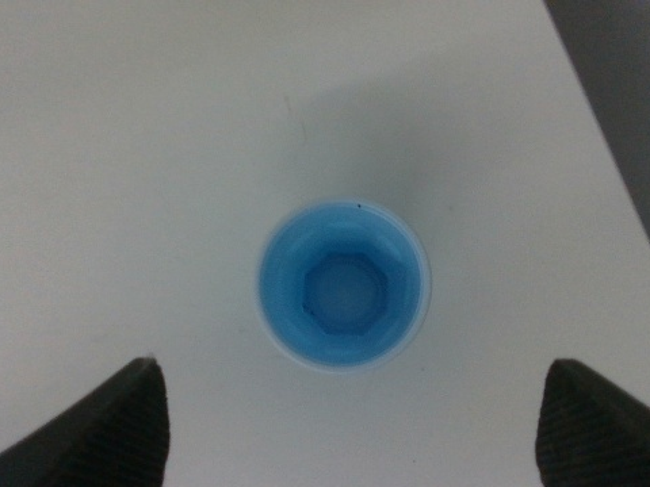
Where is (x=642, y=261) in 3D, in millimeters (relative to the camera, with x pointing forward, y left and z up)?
(314, -160, -9)

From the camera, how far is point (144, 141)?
336mm

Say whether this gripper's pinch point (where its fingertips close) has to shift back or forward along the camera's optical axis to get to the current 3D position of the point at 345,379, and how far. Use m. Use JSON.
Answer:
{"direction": "forward", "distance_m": 0.192}

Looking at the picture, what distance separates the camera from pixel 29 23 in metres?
0.352

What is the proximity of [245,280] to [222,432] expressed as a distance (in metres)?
0.078

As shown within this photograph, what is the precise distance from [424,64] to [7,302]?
25.9 centimetres

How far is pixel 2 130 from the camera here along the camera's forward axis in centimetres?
34.1

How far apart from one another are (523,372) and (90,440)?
26.0 centimetres

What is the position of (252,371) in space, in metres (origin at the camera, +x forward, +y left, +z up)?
(0.314, 0.037, -0.066)

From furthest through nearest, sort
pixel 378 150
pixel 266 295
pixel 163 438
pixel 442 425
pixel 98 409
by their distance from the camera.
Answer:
1. pixel 378 150
2. pixel 442 425
3. pixel 266 295
4. pixel 163 438
5. pixel 98 409

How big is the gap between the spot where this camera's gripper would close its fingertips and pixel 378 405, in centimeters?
19.7

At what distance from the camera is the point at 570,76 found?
0.332 metres

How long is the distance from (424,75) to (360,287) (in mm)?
121

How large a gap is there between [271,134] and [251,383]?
13.3 cm

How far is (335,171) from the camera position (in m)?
0.328

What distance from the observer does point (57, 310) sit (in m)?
0.323

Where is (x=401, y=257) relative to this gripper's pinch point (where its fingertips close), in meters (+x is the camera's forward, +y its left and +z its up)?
(0.149, -0.029, 0.026)

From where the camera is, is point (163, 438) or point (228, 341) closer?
point (163, 438)

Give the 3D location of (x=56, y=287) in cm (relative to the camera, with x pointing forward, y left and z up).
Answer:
(32.5, 14.4, -2.4)

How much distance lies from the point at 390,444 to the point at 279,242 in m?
0.124

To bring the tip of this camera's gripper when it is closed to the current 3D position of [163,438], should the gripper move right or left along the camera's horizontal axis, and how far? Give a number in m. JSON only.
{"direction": "left", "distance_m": 0.035}

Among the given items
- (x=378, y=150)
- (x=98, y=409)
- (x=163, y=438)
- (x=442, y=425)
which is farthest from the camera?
(x=378, y=150)

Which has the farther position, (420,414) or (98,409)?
(420,414)

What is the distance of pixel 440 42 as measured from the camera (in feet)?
1.110

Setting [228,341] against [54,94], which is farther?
[54,94]

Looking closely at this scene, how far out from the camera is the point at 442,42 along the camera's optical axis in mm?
338

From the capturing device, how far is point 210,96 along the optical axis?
339 millimetres
